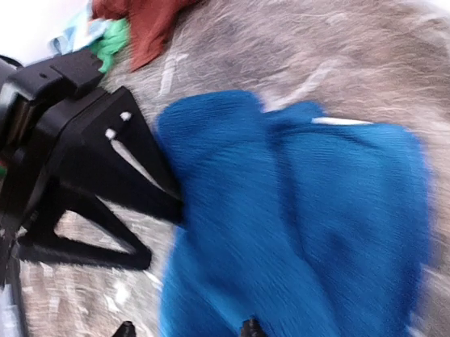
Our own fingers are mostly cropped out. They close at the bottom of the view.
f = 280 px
(1) I need to know whether the blue towel at (x=302, y=237) is less than 40 mm from the hand's fingertips. Return JSON.
Solution: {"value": false}
